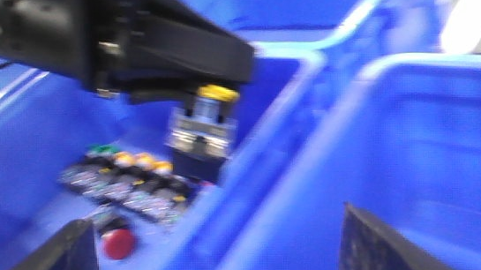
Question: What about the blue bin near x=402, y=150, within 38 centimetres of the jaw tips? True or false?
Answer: true

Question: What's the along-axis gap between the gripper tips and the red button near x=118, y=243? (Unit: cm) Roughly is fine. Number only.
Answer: 32

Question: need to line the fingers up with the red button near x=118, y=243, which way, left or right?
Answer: left

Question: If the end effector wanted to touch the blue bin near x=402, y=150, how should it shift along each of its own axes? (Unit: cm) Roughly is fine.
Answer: right: 16; down: 7; forward: 23

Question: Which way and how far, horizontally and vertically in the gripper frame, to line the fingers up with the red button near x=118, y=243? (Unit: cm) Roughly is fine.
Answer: left: 11; down: 22

